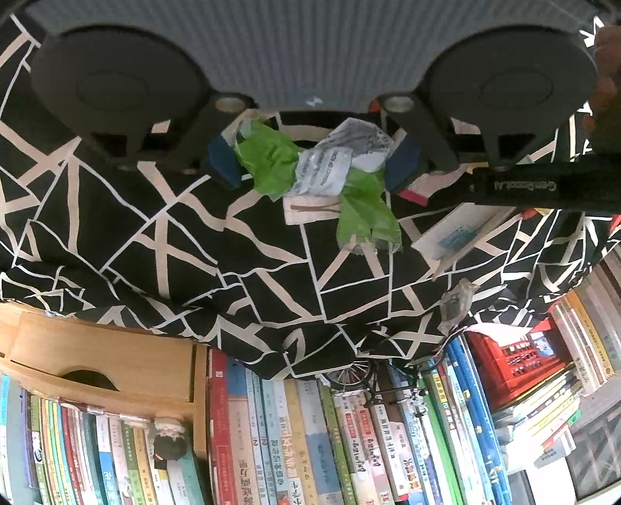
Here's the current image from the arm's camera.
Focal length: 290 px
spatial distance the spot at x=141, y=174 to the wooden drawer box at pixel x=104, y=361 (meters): 0.202
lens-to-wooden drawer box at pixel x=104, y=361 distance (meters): 0.229
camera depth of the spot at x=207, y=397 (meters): 0.258
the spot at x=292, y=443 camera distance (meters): 0.278
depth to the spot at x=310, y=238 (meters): 0.225
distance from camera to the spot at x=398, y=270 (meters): 0.271
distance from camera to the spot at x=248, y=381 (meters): 0.313
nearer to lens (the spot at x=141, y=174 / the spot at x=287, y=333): spot at x=141, y=174
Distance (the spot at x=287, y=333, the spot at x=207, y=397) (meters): 0.111
